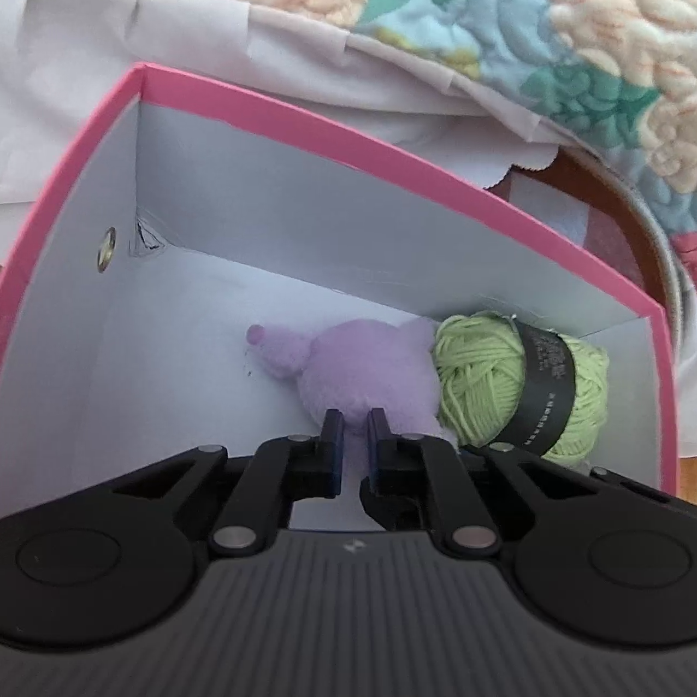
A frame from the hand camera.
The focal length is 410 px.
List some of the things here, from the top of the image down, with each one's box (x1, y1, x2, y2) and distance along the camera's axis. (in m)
1. green yarn ball: [434, 314, 609, 464]; 0.179 m
2. purple plush toy: [247, 318, 451, 531]; 0.167 m

